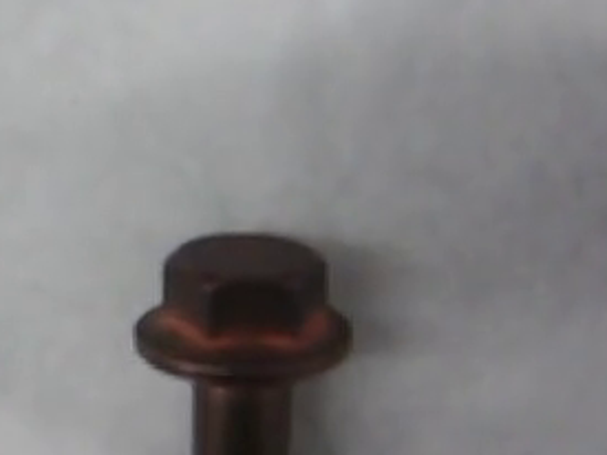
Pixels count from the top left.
**what is distance of the copper bolt at column 243, row 321 to the camera
[1] 38 mm
[2] 93 mm
[3] 24 mm
[4] 60 mm**
[2]

**what is distance of the spot at pixel column 316, row 237 to the camera
[1] 106 mm
[2] 55 mm**
[1]

**what is distance of the spot at pixel column 484, row 400 to the camera
[1] 109 mm
[2] 53 mm**
[1]

**what is distance of the spot at pixel column 40, row 43 to the camera
[1] 71 mm
[2] 104 mm**
[2]

**what is distance of the spot at pixel column 43, row 314 to the camera
[1] 72 mm
[2] 47 mm
[3] 110 mm**
[3]

**what is distance of the spot at pixel column 120, row 202 to the camera
[1] 191 mm
[2] 107 mm**
[2]

**Guess how far the spot at pixel column 570, row 93 is from the lens.
[1] 201 mm
[2] 102 mm**
[2]

